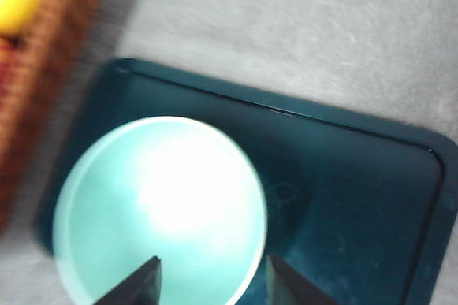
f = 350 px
fingertip distance (the empty bowl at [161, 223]): 13.4 cm
